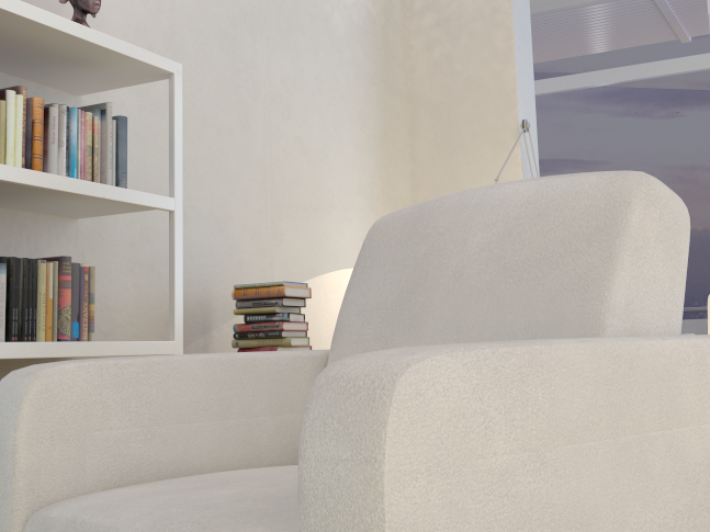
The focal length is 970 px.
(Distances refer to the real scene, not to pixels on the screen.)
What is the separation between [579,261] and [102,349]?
1.78 m

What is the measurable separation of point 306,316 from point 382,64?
69.8 inches

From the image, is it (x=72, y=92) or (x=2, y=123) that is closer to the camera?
(x=2, y=123)

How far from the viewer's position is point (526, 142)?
5.60m

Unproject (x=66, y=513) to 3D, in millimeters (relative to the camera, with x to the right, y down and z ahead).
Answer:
(-392, 336, 1361)

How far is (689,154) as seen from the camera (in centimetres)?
1299

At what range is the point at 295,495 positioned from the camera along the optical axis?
1.27 metres

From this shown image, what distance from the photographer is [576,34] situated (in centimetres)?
905

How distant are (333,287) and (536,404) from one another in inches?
158

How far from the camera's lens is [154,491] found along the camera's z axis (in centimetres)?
140

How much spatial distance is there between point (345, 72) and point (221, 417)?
384cm

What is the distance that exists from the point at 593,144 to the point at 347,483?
12354mm

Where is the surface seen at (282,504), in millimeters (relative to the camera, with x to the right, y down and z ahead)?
(-89, 292, 1221)

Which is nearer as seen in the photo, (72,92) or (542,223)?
(542,223)

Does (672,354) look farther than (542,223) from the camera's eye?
No

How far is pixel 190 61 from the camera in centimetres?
407

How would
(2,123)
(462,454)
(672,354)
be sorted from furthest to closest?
(2,123)
(672,354)
(462,454)

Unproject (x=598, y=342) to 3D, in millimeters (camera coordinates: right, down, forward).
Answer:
(280, 88, 1116)

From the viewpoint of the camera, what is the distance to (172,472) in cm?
162

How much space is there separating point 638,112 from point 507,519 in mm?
12680

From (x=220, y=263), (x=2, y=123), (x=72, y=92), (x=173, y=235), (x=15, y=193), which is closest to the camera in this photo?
(x=2, y=123)

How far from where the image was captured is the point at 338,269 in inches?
200

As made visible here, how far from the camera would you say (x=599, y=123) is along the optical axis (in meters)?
12.8
